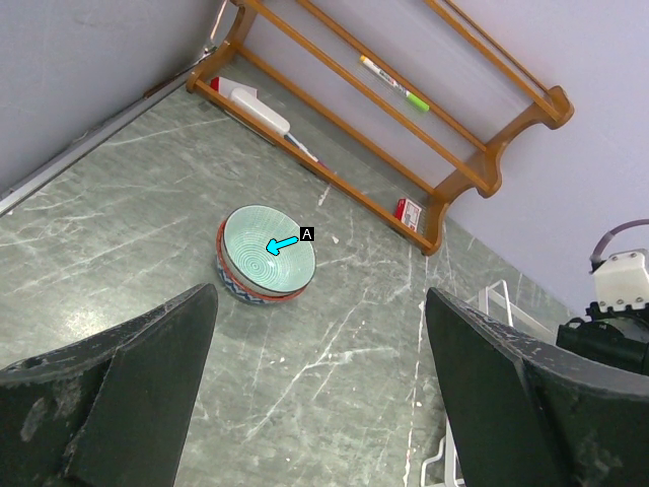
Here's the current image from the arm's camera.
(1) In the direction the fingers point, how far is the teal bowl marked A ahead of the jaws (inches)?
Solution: 8.5
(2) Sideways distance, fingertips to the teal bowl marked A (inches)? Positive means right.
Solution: -2.6
